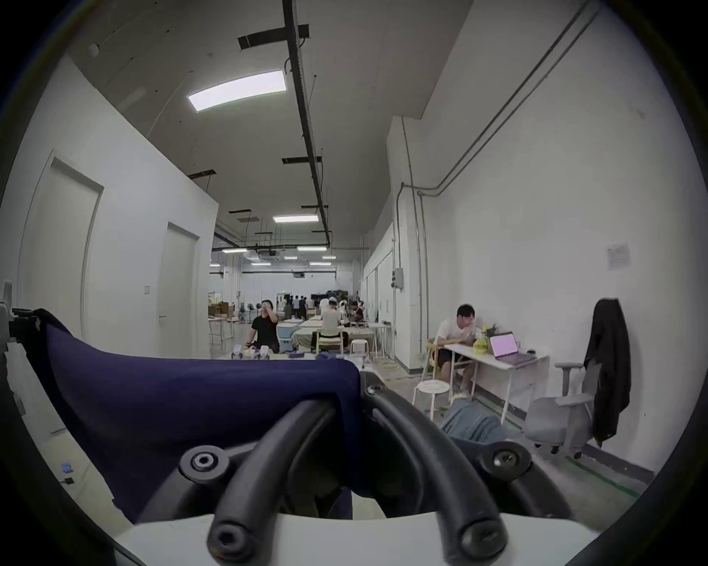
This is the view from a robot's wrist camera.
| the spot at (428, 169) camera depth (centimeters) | 357.0 |
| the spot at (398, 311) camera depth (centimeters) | 403.2 |
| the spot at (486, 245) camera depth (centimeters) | 219.4 |
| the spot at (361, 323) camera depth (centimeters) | 613.5 |
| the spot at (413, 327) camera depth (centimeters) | 333.5 |
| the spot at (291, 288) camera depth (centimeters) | 700.9 |
